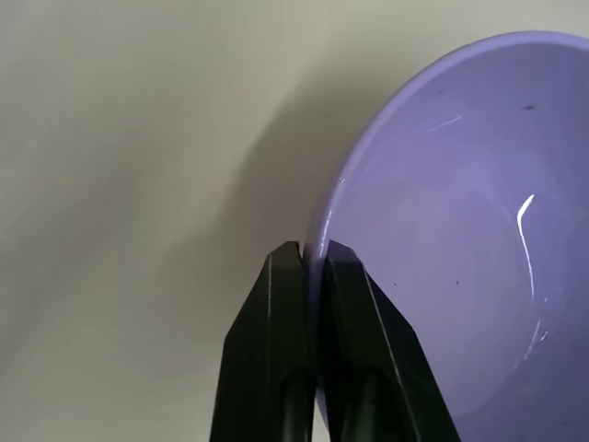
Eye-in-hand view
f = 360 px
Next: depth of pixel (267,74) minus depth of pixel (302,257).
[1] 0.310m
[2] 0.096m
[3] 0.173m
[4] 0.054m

[4] 0.054m

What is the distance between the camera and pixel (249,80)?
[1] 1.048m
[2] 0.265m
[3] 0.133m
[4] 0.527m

[3] 0.133m

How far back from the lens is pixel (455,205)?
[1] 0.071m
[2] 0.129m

[2] 0.129m

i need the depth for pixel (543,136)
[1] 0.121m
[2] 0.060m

[1] 0.121m

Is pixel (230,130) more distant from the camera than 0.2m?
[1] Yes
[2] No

[2] No

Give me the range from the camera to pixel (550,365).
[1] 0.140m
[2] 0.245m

[1] 0.140m

